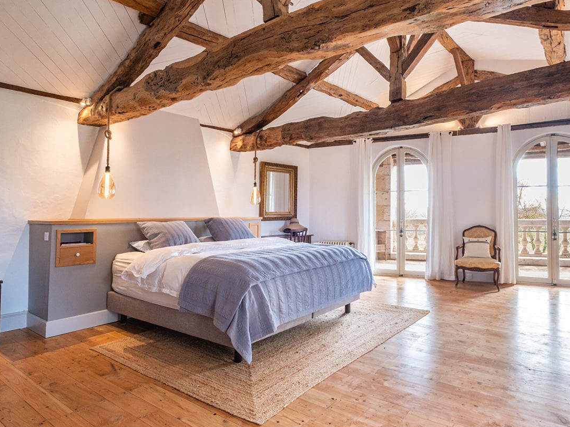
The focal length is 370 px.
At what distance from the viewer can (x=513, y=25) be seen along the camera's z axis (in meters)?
3.93

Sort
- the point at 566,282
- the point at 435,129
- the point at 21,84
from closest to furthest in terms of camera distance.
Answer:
1. the point at 21,84
2. the point at 566,282
3. the point at 435,129

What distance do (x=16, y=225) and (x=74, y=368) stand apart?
1.93 metres

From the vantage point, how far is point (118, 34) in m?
3.85

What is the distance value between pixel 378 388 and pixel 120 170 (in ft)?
12.1

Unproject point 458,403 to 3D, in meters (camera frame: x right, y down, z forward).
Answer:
(1.07, 1.17, 2.17)

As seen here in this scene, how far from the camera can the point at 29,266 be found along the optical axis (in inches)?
159

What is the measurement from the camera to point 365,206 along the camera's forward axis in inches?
276

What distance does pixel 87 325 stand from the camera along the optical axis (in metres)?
3.91

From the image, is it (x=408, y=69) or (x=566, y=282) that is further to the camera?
(x=566, y=282)

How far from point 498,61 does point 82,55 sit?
19.3 feet

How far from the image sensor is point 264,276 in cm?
291

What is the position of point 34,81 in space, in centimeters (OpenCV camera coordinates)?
(-252, -134, 397)

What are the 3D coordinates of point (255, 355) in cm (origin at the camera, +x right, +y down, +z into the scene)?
(-24, 118, 305)

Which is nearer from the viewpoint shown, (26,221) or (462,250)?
(26,221)

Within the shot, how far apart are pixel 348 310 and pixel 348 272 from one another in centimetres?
66

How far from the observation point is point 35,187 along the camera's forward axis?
4109mm

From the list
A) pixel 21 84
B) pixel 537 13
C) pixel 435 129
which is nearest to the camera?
pixel 537 13

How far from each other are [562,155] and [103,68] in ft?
21.6

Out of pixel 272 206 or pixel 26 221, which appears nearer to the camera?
pixel 26 221

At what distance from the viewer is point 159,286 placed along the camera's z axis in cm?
333

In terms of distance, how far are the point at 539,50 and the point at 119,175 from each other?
582 cm

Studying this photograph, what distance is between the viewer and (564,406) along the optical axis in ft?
6.86
